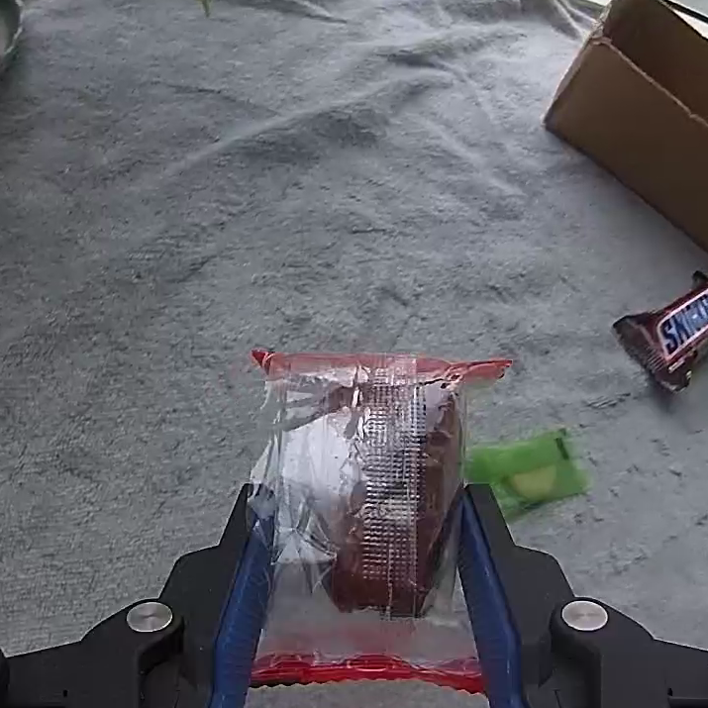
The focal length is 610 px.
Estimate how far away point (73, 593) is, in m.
0.138
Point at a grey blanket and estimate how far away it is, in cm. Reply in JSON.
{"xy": [1, 407], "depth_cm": 15.6}
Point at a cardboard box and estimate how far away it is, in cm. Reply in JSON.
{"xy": [651, 95], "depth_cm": 26.3}
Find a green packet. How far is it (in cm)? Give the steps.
Location: (535, 470)
Opposite edges: (513, 441), (535, 505)
Size in the image = √((535 − 513)² + (505 − 441)²) = 68 px
True size ≈ 2.3 cm
Distance = focal length × true size / size in the image = 610 × 2.3 / 68 = 20.6 cm
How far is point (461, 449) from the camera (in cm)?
11.0
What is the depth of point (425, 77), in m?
0.298
